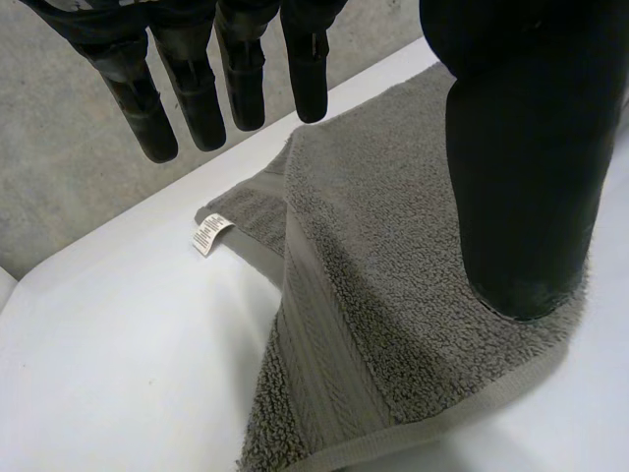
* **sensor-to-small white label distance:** 361 mm
